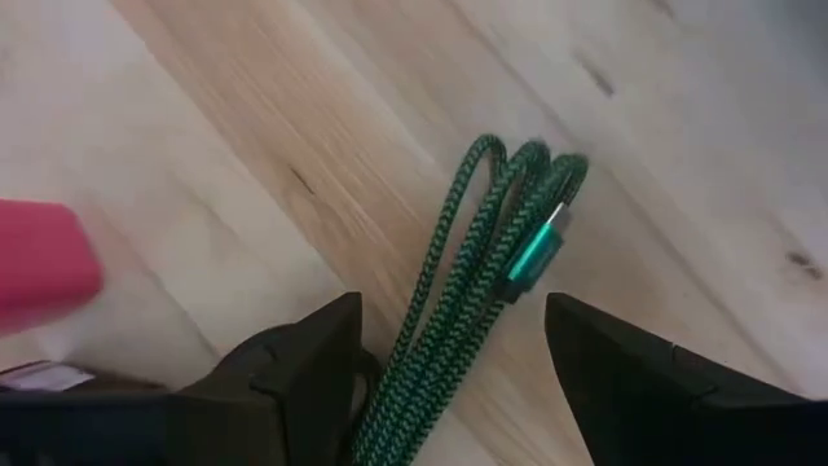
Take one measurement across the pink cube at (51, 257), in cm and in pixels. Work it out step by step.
True size ~ 3.4 cm
Endpoints: (51, 203), (51, 319)
Size in pixels = 319 - 203 = 116 px
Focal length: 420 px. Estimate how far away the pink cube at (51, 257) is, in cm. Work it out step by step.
Depth = focal length * true size / size in pixels = 420 * 3.4 / 116 = 12.3 cm
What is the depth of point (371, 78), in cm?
12.3
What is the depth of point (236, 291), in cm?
12.7
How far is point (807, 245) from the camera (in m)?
0.115
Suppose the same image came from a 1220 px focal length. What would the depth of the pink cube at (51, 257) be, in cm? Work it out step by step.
Depth = focal length * true size / size in pixels = 1220 * 3.4 / 116 = 35.8 cm
